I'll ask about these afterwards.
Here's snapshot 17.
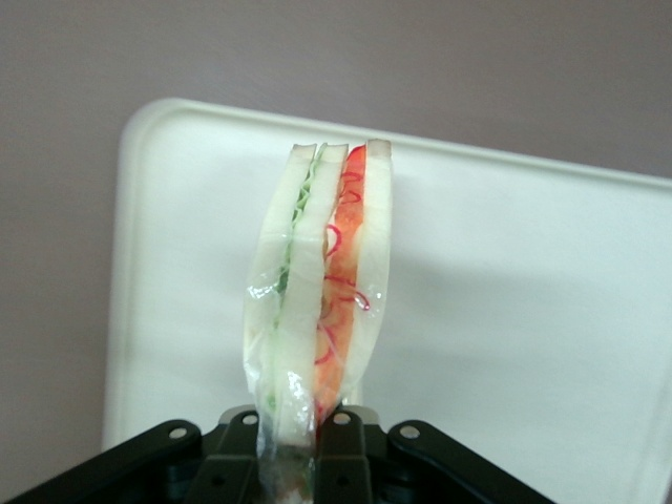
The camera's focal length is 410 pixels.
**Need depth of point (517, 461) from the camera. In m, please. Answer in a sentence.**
Seen from the camera, point (517, 461) lies at a depth of 0.277 meters.

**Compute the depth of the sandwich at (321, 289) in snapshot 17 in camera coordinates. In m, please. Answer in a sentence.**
Judging by eye, the sandwich at (321, 289) in snapshot 17 is 0.119 meters from the camera.

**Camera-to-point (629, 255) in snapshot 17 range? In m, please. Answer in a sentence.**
Seen from the camera, point (629, 255) in snapshot 17 lies at a depth of 0.253 meters.

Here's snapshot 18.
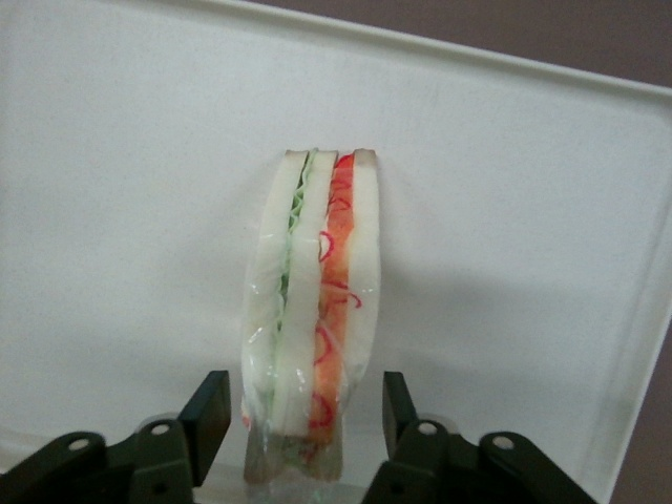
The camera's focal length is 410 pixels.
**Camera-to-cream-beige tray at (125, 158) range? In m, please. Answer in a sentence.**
The camera sees the cream-beige tray at (125, 158) at a depth of 0.205 meters.

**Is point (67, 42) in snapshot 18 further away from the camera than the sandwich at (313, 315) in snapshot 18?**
Yep.

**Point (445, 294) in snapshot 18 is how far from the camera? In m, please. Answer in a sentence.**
The camera sees point (445, 294) in snapshot 18 at a depth of 0.217 meters.

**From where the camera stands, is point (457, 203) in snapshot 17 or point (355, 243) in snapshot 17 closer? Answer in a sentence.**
Of point (457, 203) in snapshot 17 and point (355, 243) in snapshot 17, nearest the camera position is point (355, 243) in snapshot 17.

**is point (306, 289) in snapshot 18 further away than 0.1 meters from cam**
Yep.

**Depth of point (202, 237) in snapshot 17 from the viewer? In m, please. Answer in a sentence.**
The estimated depth of point (202, 237) in snapshot 17 from the camera is 0.253 meters.

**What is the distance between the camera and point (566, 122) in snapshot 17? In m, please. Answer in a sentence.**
Along the camera's viewing axis, point (566, 122) in snapshot 17 is 0.241 meters out.

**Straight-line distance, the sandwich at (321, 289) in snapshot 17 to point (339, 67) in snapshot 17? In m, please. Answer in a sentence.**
The distance separating the sandwich at (321, 289) in snapshot 17 and point (339, 67) in snapshot 17 is roughly 0.169 meters.

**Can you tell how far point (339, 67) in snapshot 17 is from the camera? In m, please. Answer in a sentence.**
Seen from the camera, point (339, 67) in snapshot 17 lies at a depth of 0.237 meters.

